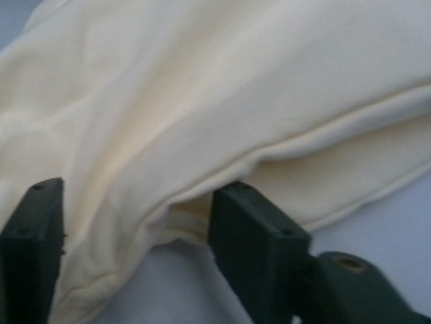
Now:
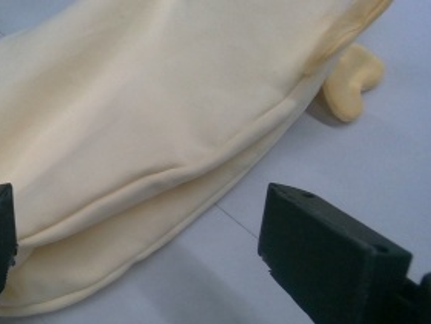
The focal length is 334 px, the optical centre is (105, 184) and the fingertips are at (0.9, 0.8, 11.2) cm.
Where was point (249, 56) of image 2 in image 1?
out of view
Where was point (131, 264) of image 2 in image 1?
[361, 205]
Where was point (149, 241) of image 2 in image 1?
[388, 180]
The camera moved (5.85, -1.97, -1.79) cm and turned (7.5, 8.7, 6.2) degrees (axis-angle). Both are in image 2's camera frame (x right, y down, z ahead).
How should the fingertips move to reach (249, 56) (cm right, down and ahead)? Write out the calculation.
Match in image 1: out of view, so can't triangulate
Depth ≈ 16.2 cm
Right of the camera = (x - centre x) · depth / focal length = (249 - 105) · 16.2 / 334 = 7.0 cm
Down from the camera = (y - centre y) · depth / focal length = (56 - 184) · 16.2 / 334 = -6.2 cm
Offset = (right, down, depth) - fingertips = (7.0, -6.2, 16.2) - (0.9, 0.8, 11.2) = (6.1, -7.0, 5.0) cm
Is that point where the fingertips would close? no
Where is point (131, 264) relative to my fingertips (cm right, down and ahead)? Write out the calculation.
Match in image 1: (361, 205)
Lens distortion: small
Without the rotation = (361, 205) rotated by (-7.5, -8.7, -6.2) degrees = (294, 222)
Disparity in x = 294 - 131 = 163 px
Pixels from centre = 294 - 105 = 189 px
Depth = (focal length · move right - pixels from centre · move ahead) / disparity = (334 · 5.85 - 189 · (-1.79)) / 163 = (1953.9 - (-338.31)) / 163 = 2292.21 / 163 = 14.1 cm
Right of the camera = (x - centre x) · depth / focal length = (131 - 105) · 14.1 / 334 = 1.1 cm
Down from the camera = (y - centre y) · depth / focal length = (264 - 184) · 14.1 / 334 = 3.4 cm
Offset = (right, down, depth) - fingertips = (1.1, 3.4, 14.1) - (0.9, 0.8, 11.2) = (0.2, 2.6, 2.9) cm
Is that point where the fingertips would close? no
